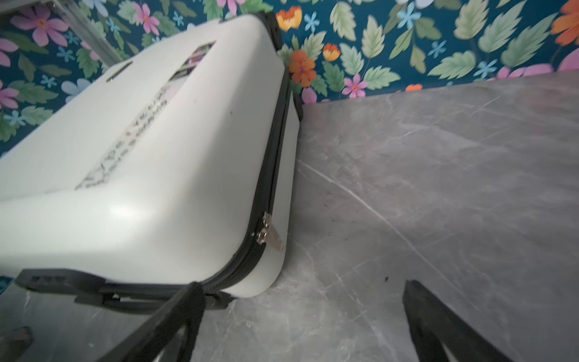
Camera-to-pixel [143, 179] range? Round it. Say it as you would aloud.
Thirteen centimetres.

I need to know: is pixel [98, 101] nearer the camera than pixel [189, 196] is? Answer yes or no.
No.

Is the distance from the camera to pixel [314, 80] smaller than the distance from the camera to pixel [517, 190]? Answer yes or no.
No.

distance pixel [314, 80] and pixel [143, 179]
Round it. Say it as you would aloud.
Forty-seven centimetres.

